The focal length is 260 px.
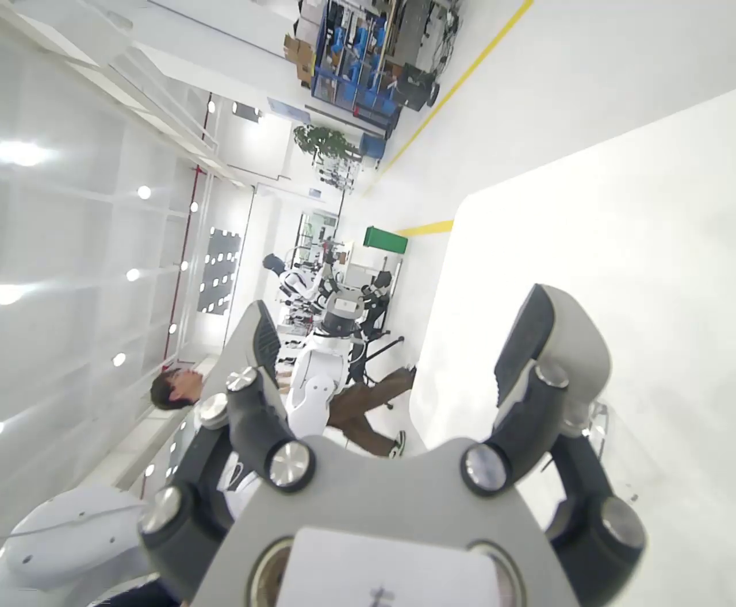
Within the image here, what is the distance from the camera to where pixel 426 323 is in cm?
211.6

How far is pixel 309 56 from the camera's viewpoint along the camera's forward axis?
4.028m

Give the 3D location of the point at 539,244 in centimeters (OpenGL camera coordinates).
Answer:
(23.1, 6.2, -39.5)

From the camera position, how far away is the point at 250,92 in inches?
171.51

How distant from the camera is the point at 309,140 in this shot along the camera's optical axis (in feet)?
16.711

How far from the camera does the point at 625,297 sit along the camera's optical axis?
0.896ft

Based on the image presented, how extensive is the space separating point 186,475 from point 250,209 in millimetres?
7698

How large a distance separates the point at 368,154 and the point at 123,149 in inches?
167.32

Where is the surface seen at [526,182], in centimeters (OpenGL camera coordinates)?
(24.3, 18.1, -45.4)

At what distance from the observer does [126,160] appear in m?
4.508

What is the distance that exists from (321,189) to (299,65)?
2.932 metres

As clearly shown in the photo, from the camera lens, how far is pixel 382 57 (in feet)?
10.993

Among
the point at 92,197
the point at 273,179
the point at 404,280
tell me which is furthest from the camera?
the point at 273,179

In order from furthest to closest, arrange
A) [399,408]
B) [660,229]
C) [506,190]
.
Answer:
[399,408] > [506,190] > [660,229]

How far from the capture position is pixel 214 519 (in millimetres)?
63

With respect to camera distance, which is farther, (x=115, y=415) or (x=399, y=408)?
(x=115, y=415)

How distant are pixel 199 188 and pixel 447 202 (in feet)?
22.464

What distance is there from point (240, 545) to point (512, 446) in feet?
0.196

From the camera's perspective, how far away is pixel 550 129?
133.0cm

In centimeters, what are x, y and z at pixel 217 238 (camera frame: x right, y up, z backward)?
(-439.6, 116.1, -648.3)

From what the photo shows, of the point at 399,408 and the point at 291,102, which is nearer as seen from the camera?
the point at 399,408

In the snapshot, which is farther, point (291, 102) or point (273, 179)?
point (273, 179)

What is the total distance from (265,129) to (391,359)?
6685 millimetres
